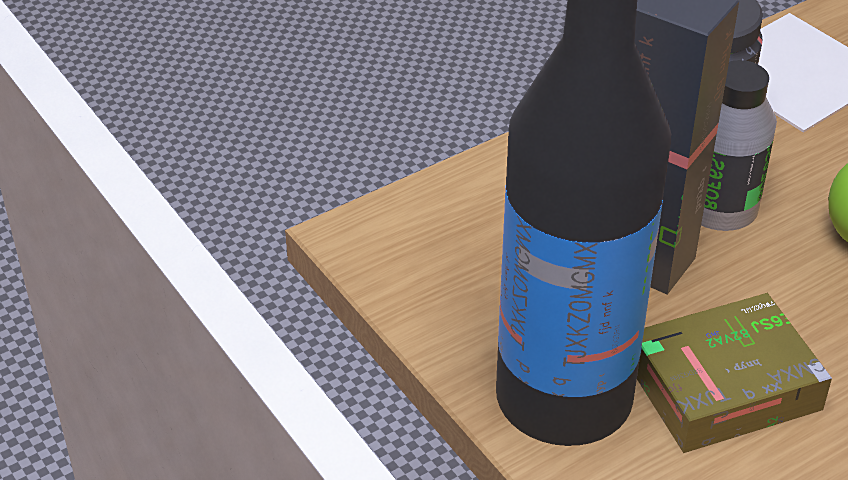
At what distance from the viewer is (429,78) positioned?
2582 millimetres

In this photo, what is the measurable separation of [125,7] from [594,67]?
2183 mm

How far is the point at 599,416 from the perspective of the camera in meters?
0.801

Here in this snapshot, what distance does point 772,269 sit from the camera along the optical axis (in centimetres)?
91.0

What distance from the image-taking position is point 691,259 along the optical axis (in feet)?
2.982

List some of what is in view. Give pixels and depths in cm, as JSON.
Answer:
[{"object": "bottle", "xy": [740, 149], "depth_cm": 89.0}]

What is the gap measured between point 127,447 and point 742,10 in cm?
44.6

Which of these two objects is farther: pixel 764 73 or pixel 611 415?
pixel 764 73

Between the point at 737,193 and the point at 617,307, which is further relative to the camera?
the point at 737,193

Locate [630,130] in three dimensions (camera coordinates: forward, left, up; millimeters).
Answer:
(680, -92, 49)

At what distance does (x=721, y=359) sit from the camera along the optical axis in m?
0.820

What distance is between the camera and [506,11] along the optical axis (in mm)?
2724

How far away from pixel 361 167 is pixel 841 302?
1570mm

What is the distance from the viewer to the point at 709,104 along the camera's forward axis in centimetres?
81.5

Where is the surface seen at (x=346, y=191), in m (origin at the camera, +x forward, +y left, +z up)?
(2.373, 0.121, 0.076)

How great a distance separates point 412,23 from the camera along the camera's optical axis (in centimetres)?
269.8

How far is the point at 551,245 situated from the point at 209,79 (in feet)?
6.334

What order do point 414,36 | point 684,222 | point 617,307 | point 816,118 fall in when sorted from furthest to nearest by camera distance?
point 414,36
point 816,118
point 684,222
point 617,307
